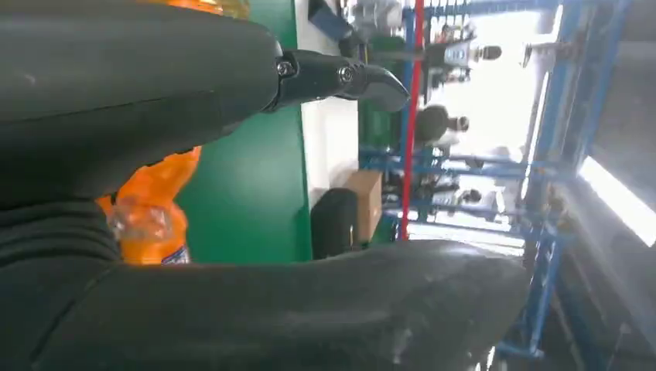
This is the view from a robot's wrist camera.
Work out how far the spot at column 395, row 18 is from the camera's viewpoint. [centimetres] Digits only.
115.6
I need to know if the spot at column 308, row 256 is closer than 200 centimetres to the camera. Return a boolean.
true
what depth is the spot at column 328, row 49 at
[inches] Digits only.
39.0
